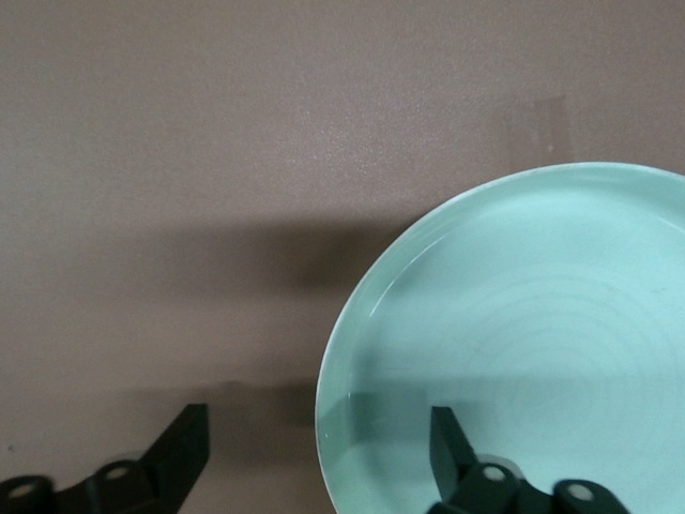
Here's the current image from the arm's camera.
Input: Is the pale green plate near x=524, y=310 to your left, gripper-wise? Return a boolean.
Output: False
